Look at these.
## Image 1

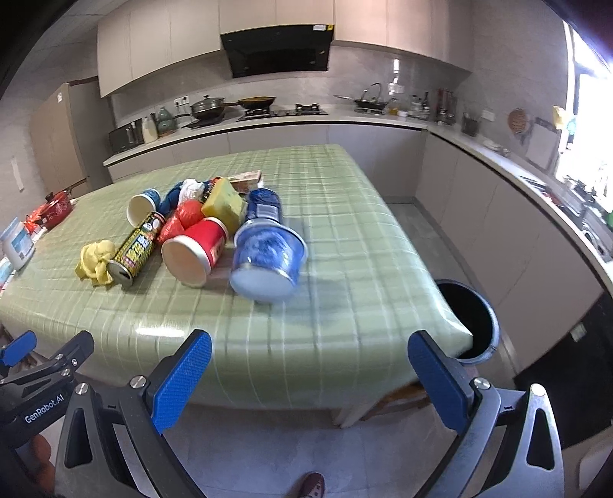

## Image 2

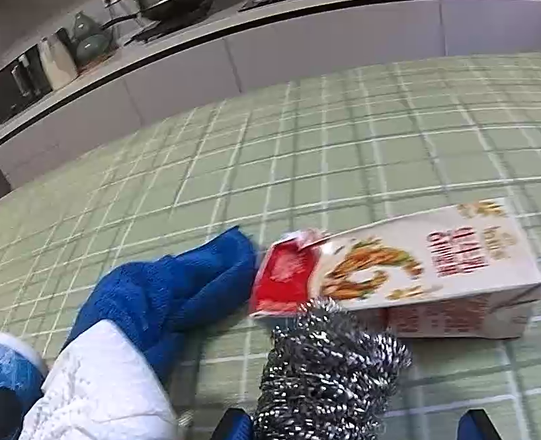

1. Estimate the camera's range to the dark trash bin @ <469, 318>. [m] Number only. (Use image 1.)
0.51
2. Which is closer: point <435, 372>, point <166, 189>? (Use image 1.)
point <435, 372>
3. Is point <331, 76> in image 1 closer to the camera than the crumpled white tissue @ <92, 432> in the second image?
No
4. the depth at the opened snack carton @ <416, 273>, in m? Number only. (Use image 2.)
0.13
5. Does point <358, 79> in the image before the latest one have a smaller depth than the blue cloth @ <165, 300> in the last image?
No
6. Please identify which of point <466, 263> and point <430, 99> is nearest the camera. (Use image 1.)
point <466, 263>
